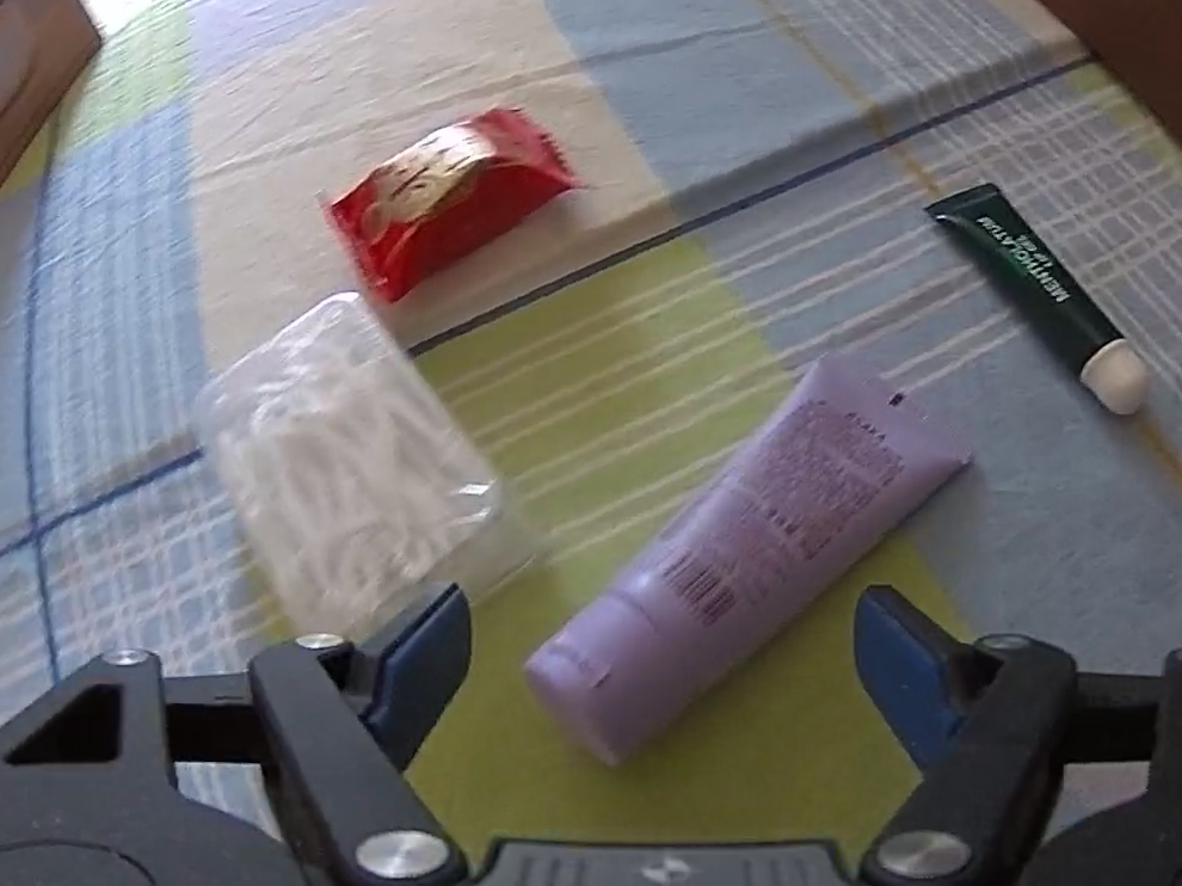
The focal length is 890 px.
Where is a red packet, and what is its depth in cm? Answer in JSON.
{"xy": [453, 192], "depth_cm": 23.4}
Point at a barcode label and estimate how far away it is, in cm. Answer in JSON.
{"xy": [697, 580], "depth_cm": 17.2}
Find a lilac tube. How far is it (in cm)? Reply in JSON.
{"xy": [844, 461], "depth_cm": 19.7}
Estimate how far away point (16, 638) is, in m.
0.204
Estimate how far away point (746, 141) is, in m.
0.267
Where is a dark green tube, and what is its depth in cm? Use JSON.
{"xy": [977, 219], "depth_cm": 24.0}
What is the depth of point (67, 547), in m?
0.218
